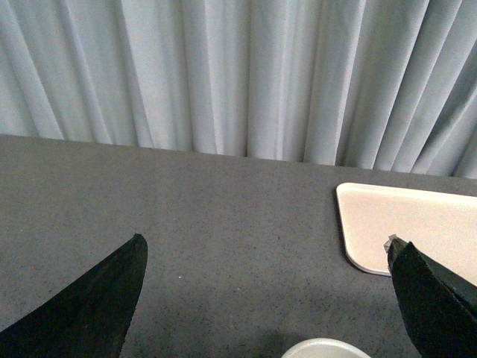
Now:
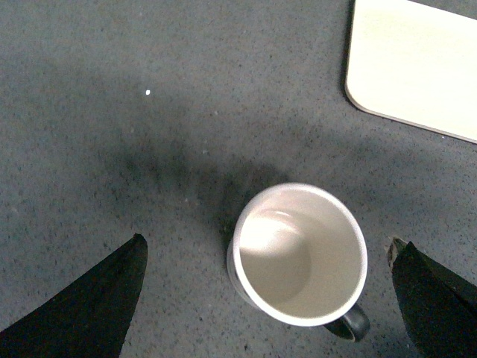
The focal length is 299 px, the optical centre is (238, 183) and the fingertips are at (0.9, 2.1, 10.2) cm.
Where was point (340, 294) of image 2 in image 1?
out of view
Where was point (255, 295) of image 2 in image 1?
out of view
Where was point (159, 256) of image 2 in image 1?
out of view
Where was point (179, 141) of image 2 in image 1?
[208, 318]
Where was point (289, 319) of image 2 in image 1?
out of view
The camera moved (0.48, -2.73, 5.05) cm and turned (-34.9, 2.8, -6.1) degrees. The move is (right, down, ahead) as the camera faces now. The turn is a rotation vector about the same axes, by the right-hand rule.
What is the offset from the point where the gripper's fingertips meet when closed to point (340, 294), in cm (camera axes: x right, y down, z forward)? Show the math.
Match in image 1: out of view, so can't triangulate
Estimated depth ≈ 20.1 cm
Right of the camera = (x - centre x) × depth / focal length = (340 - 238) × 20.1 / 299 = 6.9 cm
Down from the camera = (y - centre y) × depth / focal length = (294 - 183) × 20.1 / 299 = 7.5 cm
From the fingertips = (right, down, depth) - fingertips = (6.9, 7.5, 20.1) - (0.9, 2.1, 10.2) = (6.0, 5.4, 9.9) cm
Between the fingers? no
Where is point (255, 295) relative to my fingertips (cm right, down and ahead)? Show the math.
Match in image 1: out of view, so can't triangulate
Estimated depth ≈ 17.4 cm
Right of the camera = (x - centre x) × depth / focal length = (255 - 238) × 17.4 / 299 = 1.0 cm
Down from the camera = (y - centre y) × depth / focal length = (295 - 183) × 17.4 / 299 = 6.5 cm
From the fingertips = (right, down, depth) - fingertips = (1.0, 6.5, 17.4) - (0.9, 2.1, 10.2) = (0.1, 4.4, 7.2) cm
Between the fingers? no
